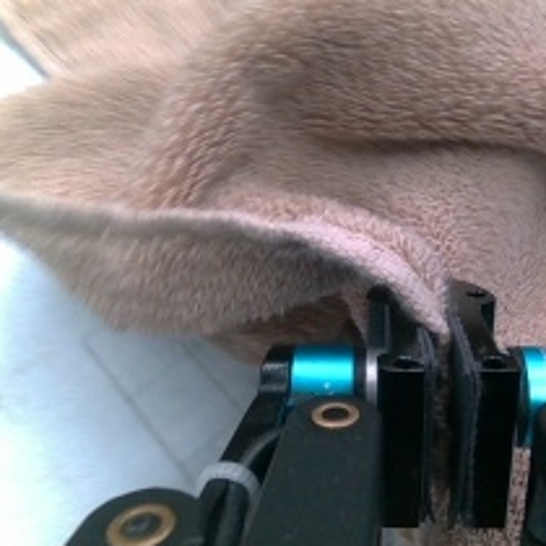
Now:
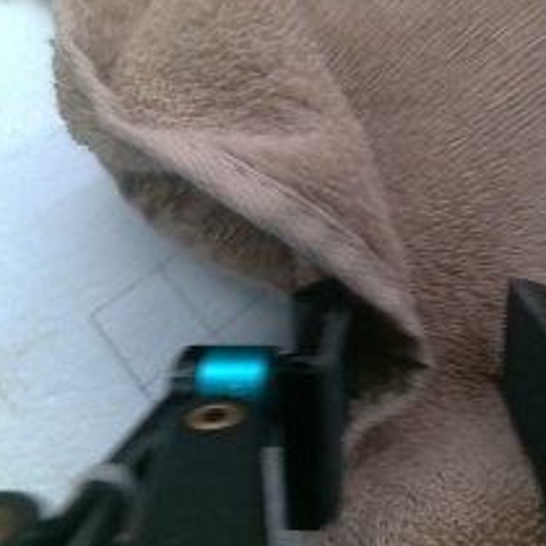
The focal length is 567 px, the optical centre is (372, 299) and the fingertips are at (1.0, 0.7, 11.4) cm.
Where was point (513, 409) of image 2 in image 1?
[448, 407]
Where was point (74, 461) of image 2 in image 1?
[70, 463]
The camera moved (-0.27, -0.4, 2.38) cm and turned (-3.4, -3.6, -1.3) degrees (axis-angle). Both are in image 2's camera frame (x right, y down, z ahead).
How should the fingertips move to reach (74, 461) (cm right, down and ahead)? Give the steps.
Match in image 1: (70, 463)
Lens distortion: small
Without the rotation = (70, 463) rotated by (3.4, 3.6, 1.3) degrees = (115, 417)
Parallax in y = 417 - 461 = -44 px
Pixels from centre = 417 - 299 = 118 px
Depth = (focal length × move down - pixels from centre × move ahead) / parallax = (567 × (-0.4) - 118 × 2.38) / (-44) = (-226.8 - 280.84) / (-44) = -507.64 / (-44) = 11.5 cm
Right of the camera = (x - centre x) × depth / focal length = (74 - 372) × 11.5 / 567 = -6.0 cm
Down from the camera = (y - centre y) × depth / focal length = (461 - 299) × 11.5 / 567 = 3.3 cm
From the fingertips = (right, down, depth) - fingertips = (-6.0, 3.3, 11.5) - (1.0, 0.7, 11.4) = (-7.0, 2.6, 0.1) cm
Would the fingertips close on that exact spot? no
